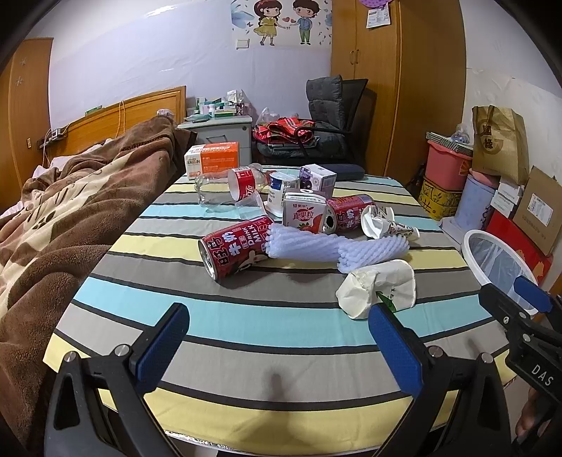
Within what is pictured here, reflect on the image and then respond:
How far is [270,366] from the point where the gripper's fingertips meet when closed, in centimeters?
7.0

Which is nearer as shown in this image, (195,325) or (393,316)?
(393,316)

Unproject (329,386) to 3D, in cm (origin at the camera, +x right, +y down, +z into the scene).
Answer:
(4.1, 11.3, 14.0)

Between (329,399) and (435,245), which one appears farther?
(435,245)

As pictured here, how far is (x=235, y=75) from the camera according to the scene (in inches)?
44.31

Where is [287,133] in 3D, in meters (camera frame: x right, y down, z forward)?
(0.043, -0.476, 0.863)

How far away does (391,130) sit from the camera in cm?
77.9

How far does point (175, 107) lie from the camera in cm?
109.0

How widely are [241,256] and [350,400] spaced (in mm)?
167

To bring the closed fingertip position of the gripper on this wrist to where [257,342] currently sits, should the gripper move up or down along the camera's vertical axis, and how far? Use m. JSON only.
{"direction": "down", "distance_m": 0.051}

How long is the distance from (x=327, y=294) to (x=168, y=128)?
1.073 m

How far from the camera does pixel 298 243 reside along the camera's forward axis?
0.687ft

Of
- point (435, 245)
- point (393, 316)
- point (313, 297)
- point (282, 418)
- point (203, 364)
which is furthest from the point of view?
point (435, 245)

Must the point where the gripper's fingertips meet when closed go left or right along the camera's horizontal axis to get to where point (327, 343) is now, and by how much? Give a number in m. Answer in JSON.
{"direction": "right", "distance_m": 0.044}

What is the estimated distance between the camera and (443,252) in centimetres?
27.6

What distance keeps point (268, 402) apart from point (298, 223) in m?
0.193

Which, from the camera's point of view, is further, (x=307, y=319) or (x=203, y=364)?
(x=307, y=319)

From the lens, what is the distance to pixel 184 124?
0.914 m

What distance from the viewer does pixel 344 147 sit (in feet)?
3.025

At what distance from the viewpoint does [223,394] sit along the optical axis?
0.434 feet

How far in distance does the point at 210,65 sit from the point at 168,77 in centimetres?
30.6

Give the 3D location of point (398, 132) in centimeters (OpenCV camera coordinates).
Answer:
(54.8, -49.8, 77.4)

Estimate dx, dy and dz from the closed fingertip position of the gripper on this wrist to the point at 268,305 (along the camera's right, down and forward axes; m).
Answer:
(-0.008, 0.027, 0.074)

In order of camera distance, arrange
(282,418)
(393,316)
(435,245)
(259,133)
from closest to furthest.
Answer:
1. (393,316)
2. (282,418)
3. (435,245)
4. (259,133)

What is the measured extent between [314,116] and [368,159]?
1.286 feet

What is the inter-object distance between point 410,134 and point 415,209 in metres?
0.672

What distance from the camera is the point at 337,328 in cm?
18.4
